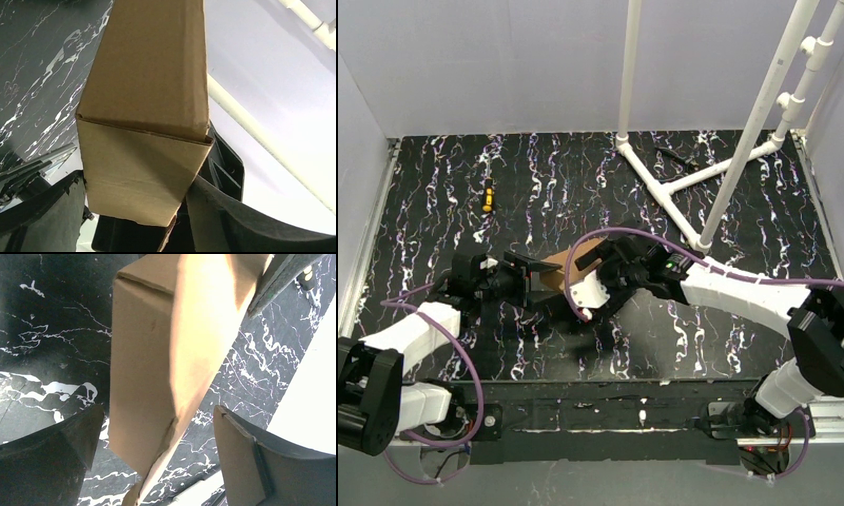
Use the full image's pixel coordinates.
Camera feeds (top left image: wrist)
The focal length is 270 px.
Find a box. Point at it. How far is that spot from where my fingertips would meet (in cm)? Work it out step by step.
Where the fingertips would meet: at (134, 175), depth ~ 14.9 cm
Box: at (147, 85), depth ~ 9.8 cm
Forward = object depth - fingertip depth = 9.8 - 14.9 = -5.1 cm
Right of the fingertips ~ 0.6 cm
Down from the fingertips ~ -3.9 cm
Straight-line distance = sqrt(forward**2 + right**2 + down**2) = sqrt((-5.1)**2 + 0.6**2 + (-3.9)**2) = 6.4 cm
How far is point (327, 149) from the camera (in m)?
0.783
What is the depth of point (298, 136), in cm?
78.2
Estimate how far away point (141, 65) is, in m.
0.102
